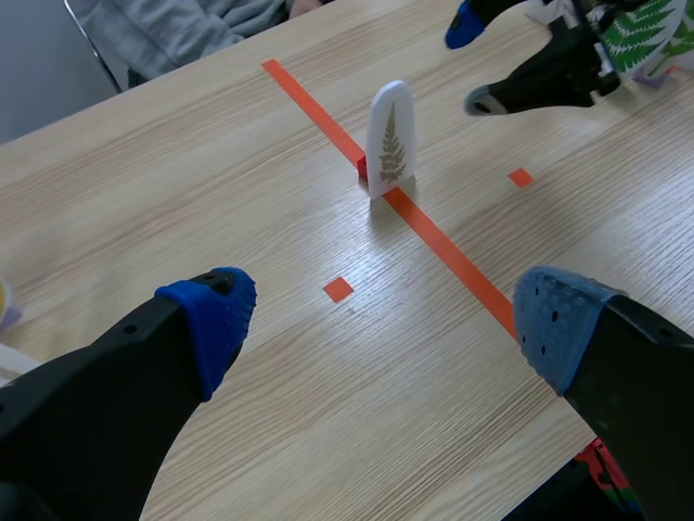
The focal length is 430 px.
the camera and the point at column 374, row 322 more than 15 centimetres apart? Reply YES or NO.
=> YES
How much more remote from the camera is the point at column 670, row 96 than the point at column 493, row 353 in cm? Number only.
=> 13.2
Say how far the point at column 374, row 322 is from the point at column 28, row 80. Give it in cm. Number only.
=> 86.2
